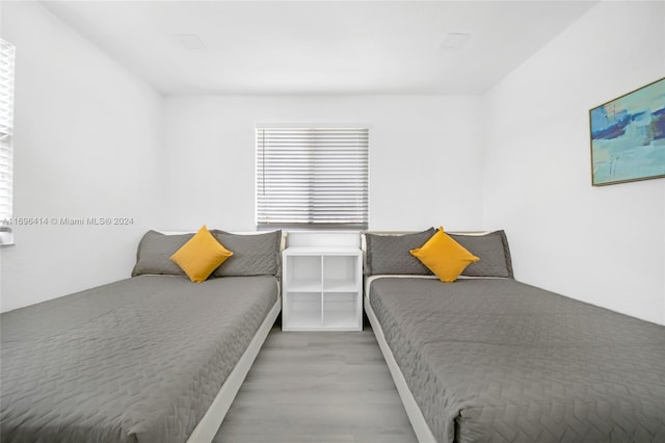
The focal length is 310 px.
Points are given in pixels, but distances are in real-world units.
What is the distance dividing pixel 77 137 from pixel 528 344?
3.00m

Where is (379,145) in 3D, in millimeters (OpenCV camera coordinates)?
(507, -819, 3322)

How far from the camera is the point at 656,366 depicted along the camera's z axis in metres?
1.09

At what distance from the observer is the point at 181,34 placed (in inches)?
87.4

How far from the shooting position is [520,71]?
2691 mm

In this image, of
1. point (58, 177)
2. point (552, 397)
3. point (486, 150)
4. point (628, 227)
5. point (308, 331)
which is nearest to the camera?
point (552, 397)

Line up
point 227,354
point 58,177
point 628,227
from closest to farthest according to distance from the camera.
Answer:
point 227,354 < point 628,227 < point 58,177

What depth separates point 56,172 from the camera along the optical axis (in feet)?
6.72

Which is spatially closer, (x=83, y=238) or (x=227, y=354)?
(x=227, y=354)

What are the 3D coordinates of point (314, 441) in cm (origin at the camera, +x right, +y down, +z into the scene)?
(-8, 101, 142)

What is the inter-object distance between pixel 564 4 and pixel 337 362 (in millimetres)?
2730

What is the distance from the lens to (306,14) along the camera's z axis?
200 centimetres

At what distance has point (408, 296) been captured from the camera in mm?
2035

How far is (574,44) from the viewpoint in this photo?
2.10 m

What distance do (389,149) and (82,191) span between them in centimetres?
271

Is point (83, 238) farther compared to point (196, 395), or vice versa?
point (83, 238)

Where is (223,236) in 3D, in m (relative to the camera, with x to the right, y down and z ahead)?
(-1.03, 0.14, 2.93)

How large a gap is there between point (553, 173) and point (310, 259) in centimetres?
224

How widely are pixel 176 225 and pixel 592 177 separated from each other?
11.9 ft

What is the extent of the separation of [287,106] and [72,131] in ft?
6.09

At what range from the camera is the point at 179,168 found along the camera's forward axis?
10.9 feet

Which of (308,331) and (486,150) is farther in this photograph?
(486,150)

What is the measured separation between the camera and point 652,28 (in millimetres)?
1610
